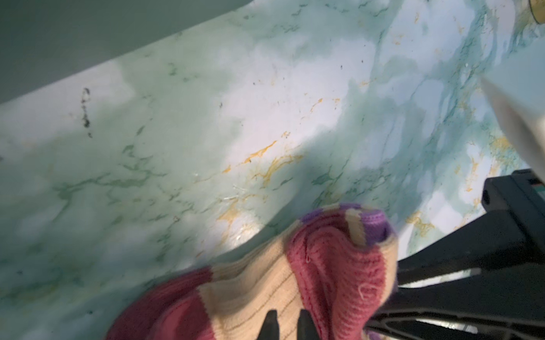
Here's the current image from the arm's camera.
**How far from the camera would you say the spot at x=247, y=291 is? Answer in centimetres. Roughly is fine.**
11 centimetres

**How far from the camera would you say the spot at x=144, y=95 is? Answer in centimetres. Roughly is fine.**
10 centimetres

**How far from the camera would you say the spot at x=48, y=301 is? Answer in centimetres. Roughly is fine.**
9 centimetres

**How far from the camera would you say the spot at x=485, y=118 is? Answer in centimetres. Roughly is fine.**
24 centimetres

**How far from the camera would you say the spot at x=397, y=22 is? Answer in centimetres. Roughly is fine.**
17 centimetres

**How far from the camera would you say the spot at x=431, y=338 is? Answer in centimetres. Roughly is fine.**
12 centimetres

